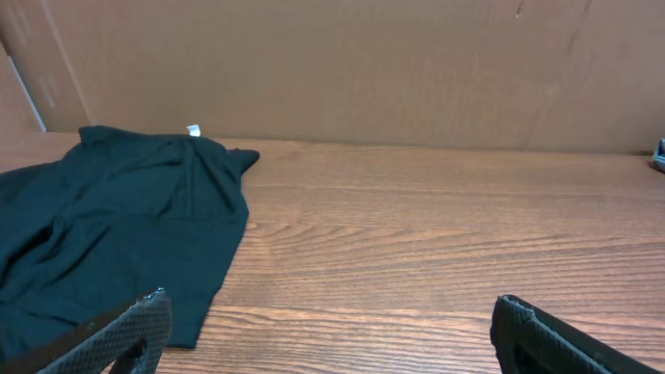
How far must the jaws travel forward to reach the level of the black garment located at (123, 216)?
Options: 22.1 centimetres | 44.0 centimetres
22.1 centimetres
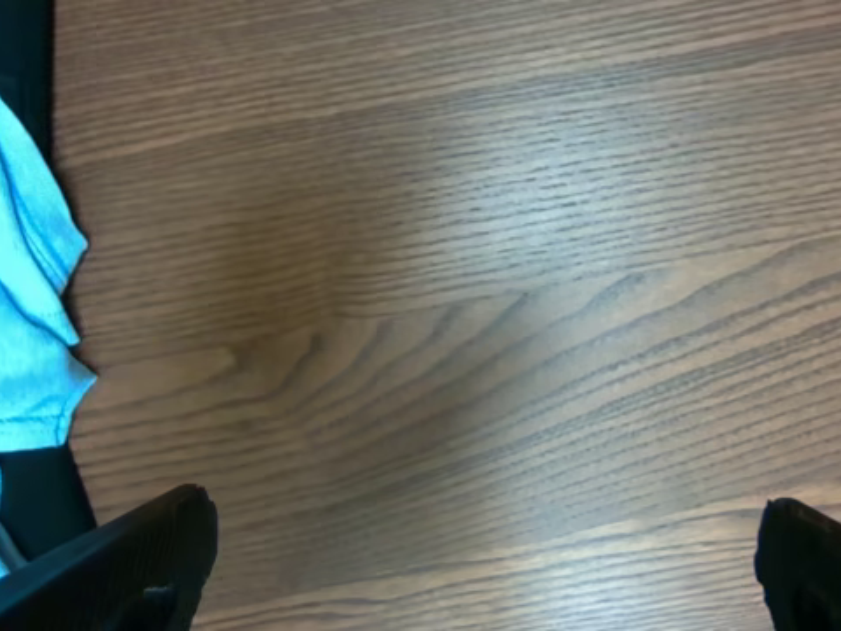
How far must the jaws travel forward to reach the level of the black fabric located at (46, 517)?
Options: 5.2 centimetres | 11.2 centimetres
11.2 centimetres
